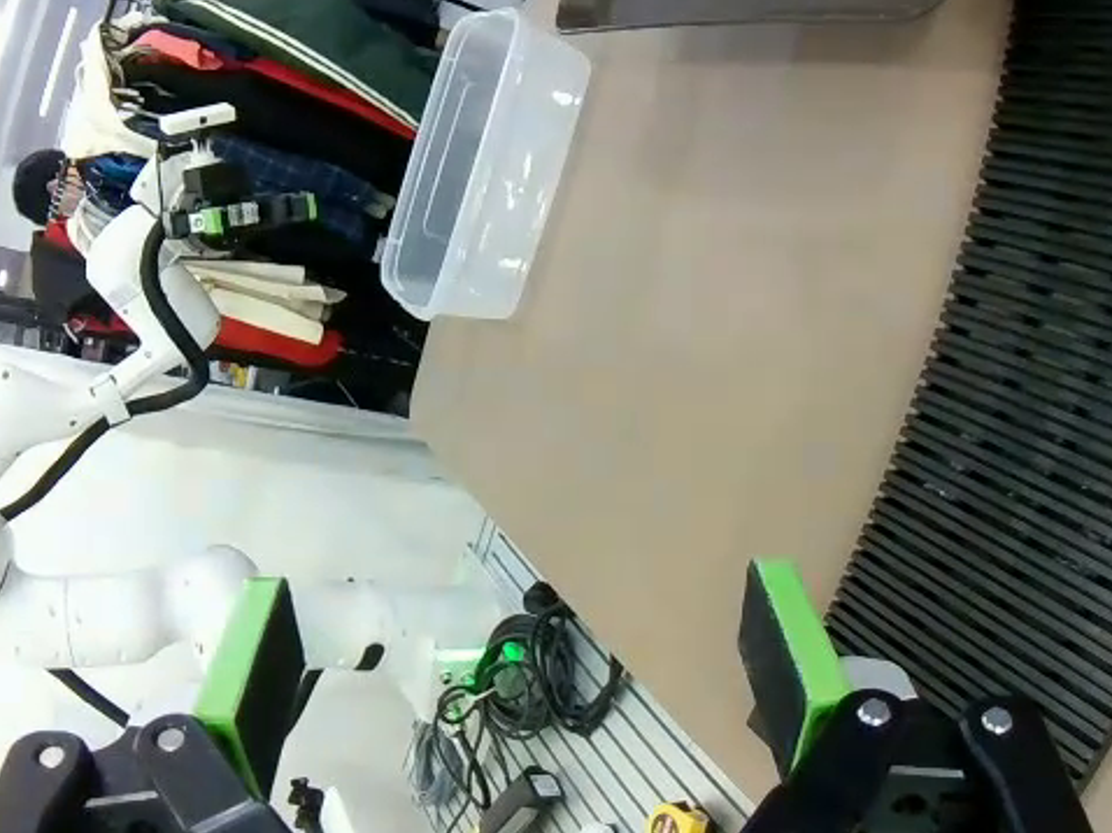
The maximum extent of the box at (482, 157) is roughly 30.1 centimetres.
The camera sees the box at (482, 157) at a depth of 78.5 centimetres.
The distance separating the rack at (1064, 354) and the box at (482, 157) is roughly 56.6 centimetres.
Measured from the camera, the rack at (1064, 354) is 32.9 centimetres away.
